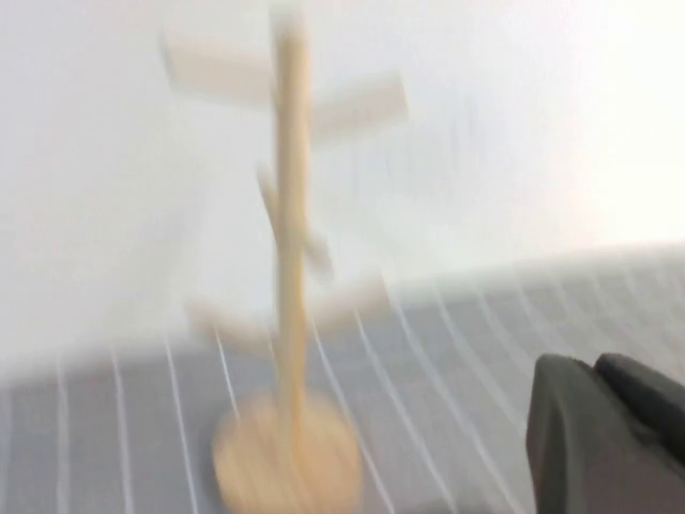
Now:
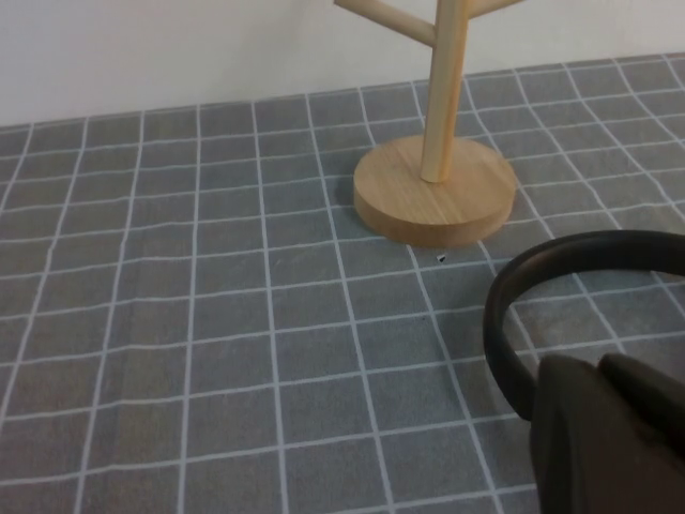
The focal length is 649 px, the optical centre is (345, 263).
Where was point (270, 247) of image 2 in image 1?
out of view
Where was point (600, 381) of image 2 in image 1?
on the gripper
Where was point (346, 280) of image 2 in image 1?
out of view
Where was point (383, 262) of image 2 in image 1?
out of view
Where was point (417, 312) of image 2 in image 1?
out of view
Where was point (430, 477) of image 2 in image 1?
out of view
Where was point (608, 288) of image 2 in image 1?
out of view
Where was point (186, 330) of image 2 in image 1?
out of view
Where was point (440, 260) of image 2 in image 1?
out of view
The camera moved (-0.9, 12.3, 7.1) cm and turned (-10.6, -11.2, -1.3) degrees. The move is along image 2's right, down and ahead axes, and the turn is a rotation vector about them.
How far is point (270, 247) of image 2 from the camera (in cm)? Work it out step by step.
Same point in image 1: out of view, so can't triangulate
Depth ~ 48.0 cm
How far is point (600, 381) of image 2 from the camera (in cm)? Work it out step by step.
Same point in image 1: it moves with the camera, so can't triangulate
Depth ~ 10.5 cm
